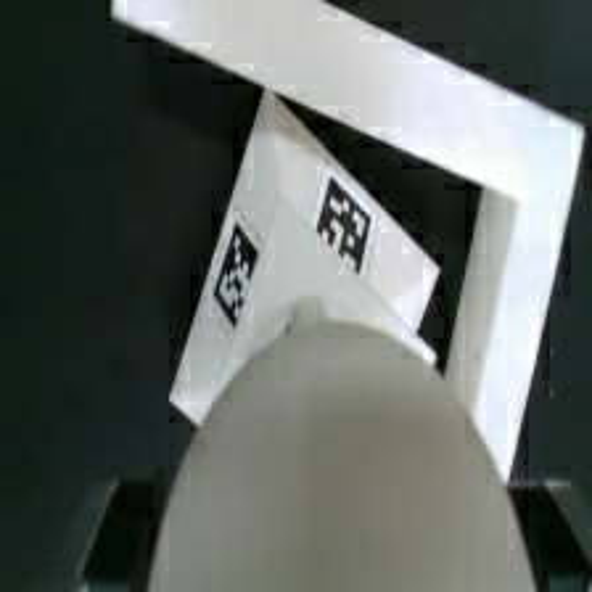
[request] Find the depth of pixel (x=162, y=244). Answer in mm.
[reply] Estimated at 185 mm.
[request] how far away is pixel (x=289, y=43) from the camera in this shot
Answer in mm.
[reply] The depth is 144 mm.
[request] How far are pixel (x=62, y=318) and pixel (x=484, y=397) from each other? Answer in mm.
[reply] Just about 182 mm.
